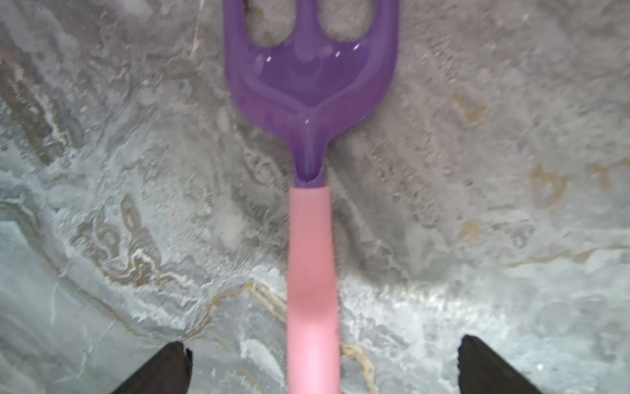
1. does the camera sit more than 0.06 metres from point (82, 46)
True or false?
True
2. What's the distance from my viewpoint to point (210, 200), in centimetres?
Approximately 13.8 centimetres
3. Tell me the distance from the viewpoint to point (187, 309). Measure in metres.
Approximately 0.154 metres
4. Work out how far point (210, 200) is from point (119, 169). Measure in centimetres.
Approximately 5.0 centimetres
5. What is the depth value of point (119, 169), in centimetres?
Approximately 14.3 centimetres
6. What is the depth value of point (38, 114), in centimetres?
Approximately 14.5 centimetres
